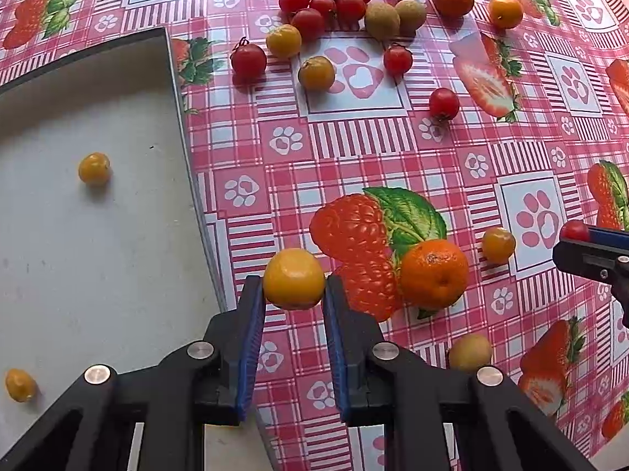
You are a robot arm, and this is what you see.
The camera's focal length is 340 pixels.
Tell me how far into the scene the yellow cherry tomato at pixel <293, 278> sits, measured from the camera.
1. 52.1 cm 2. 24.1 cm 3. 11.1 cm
3. 11.1 cm

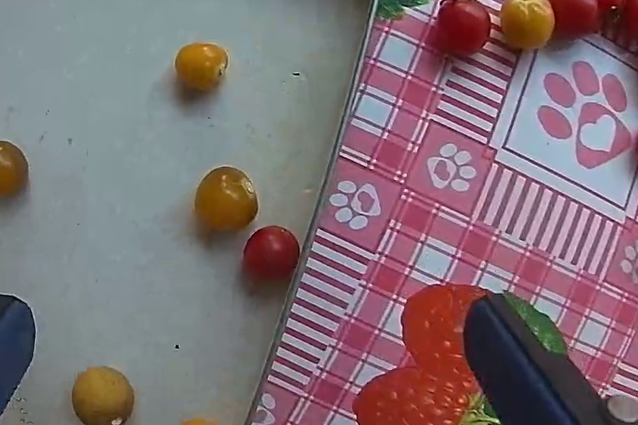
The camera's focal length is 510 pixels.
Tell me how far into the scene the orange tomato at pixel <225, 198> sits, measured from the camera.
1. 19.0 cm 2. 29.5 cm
1. 19.0 cm

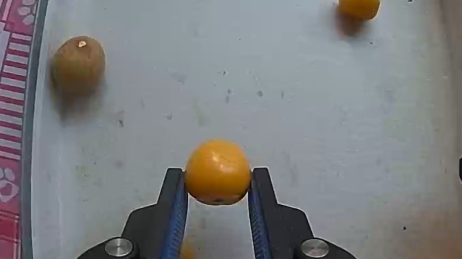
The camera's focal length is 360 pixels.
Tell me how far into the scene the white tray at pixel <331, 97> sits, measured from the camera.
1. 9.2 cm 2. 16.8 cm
2. 16.8 cm

